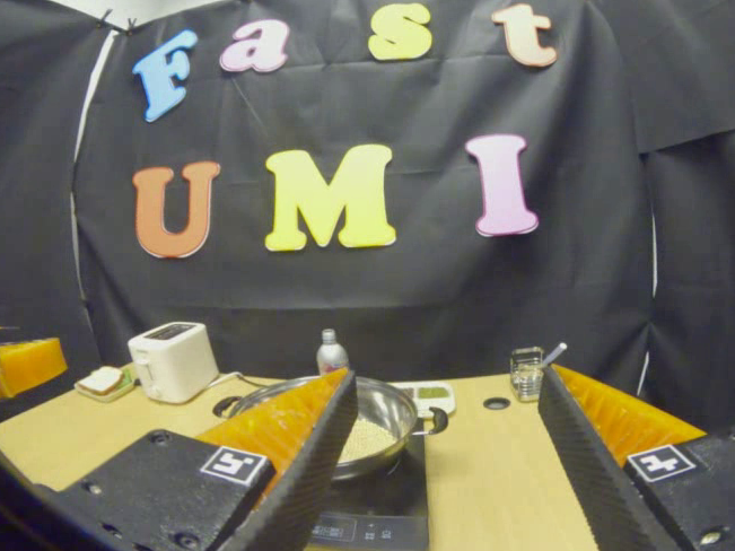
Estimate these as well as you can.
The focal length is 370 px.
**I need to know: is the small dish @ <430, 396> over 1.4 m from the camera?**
No.

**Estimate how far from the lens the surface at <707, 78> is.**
About 0.420 m.

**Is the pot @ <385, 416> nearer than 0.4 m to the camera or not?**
No.

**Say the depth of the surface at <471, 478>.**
About 0.430 m.

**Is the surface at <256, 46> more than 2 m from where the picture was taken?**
No.

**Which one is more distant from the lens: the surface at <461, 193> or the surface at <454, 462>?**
The surface at <461, 193>.

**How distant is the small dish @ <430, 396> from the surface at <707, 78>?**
About 1.060 m.

